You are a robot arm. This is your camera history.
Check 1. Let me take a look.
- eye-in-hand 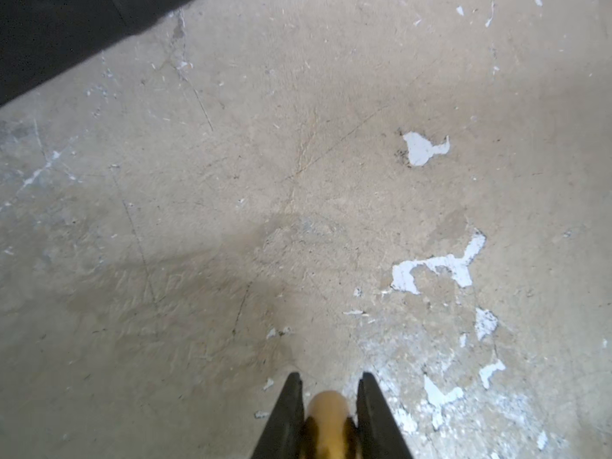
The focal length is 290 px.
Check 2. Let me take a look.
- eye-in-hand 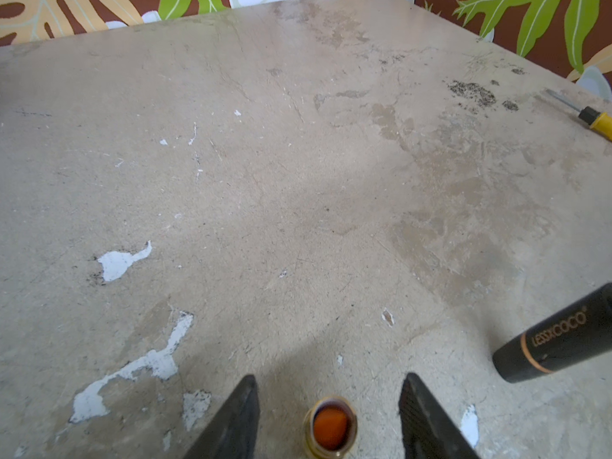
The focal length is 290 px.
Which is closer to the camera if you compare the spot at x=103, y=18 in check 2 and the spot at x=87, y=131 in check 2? the spot at x=87, y=131 in check 2
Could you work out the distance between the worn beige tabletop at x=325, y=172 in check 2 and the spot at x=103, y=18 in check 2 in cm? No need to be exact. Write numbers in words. thirty-nine centimetres
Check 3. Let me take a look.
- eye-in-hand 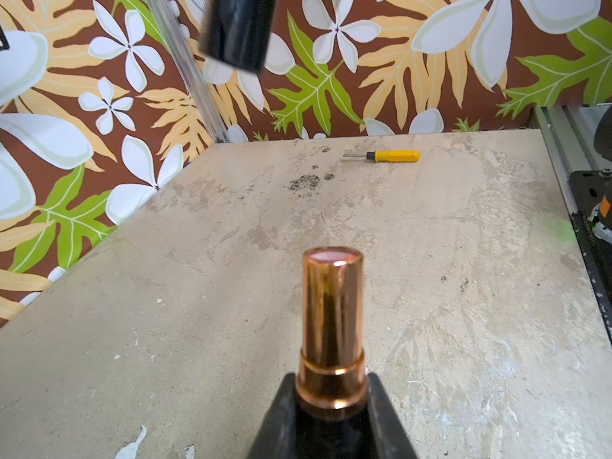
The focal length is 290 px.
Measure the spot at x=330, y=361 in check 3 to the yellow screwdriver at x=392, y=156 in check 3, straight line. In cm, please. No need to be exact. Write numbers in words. forty-six centimetres
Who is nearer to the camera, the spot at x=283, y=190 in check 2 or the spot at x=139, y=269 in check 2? the spot at x=139, y=269 in check 2
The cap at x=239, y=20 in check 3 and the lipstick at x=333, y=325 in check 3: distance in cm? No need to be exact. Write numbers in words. nine centimetres
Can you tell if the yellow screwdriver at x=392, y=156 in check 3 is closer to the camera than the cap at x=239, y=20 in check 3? no
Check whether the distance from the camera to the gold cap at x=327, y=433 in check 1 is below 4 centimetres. no
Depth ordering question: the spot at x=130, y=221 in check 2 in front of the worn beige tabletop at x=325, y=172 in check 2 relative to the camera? yes
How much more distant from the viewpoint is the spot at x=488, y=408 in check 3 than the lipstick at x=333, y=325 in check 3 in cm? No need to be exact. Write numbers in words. fifteen centimetres
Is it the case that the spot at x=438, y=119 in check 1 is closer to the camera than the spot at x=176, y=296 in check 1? no
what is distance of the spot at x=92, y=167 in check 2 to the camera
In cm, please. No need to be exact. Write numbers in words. twenty-four centimetres
